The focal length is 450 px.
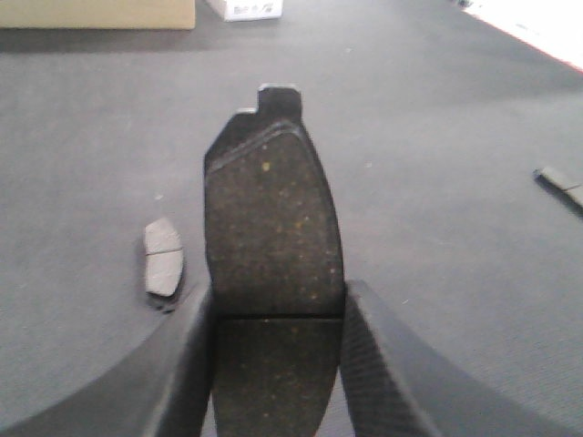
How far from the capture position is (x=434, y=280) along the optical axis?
0.449m

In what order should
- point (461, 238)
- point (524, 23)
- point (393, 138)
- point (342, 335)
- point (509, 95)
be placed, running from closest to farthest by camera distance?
point (342, 335), point (461, 238), point (393, 138), point (509, 95), point (524, 23)

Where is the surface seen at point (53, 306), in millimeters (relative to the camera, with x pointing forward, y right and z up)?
(391, -195, -92)

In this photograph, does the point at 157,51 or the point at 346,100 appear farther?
the point at 157,51

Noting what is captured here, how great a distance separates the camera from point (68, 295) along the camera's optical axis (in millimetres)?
401

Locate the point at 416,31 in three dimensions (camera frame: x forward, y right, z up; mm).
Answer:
(1068, 325, 399)

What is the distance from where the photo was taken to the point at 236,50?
87.9 centimetres

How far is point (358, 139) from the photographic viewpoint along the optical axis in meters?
0.652

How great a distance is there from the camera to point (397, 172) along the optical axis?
1.947 feet

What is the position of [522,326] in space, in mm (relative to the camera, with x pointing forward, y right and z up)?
(416, 224, -117)

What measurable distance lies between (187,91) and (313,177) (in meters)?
0.655

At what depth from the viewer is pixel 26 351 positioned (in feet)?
1.173

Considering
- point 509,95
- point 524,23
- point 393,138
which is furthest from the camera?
point 524,23

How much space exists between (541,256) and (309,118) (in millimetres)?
360

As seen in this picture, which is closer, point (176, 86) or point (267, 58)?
point (176, 86)

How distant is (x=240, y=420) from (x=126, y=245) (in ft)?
1.150

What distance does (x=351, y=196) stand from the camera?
545 mm

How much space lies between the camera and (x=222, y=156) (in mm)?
116

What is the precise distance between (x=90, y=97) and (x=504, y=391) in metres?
0.644

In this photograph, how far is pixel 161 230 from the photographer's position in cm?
45.3

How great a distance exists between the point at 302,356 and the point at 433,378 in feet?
0.175

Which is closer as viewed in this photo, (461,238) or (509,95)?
(461,238)

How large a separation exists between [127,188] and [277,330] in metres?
0.436
